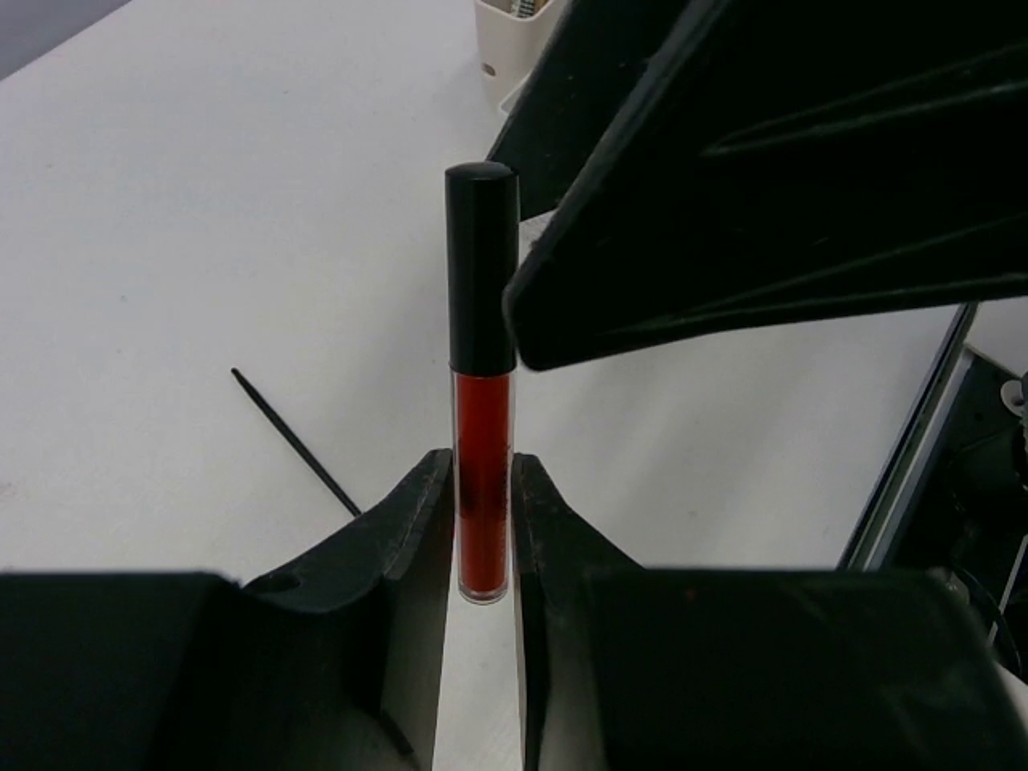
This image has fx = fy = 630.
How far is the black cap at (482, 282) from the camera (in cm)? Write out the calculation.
Physical size: about 3.8 cm
Edges: (482, 163), (482, 375)
Size in the image = 375 - 163 = 212 px
Depth = focal length * physical size / size in the image = 630 * 3.8 / 212 = 11.3 cm
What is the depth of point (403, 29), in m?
0.54
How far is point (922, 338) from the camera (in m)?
0.47
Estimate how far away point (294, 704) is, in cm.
5.1
